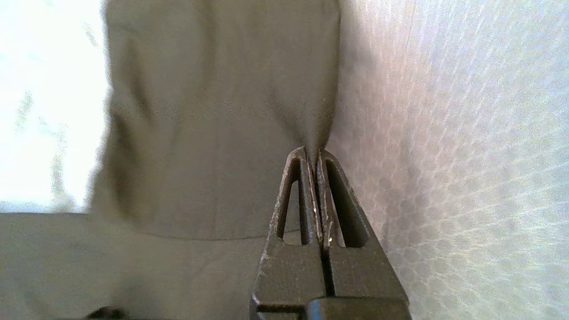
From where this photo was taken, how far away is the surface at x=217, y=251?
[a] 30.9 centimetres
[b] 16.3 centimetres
b
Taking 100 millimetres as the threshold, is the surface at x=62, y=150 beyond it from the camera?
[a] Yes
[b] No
a
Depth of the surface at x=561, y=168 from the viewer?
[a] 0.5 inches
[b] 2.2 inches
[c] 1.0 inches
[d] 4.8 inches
d
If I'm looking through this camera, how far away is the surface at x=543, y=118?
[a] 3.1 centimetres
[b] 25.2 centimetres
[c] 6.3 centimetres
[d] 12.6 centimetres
d
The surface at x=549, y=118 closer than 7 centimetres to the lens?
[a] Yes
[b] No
b
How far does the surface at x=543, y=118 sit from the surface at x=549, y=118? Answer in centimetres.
0.2 centimetres.
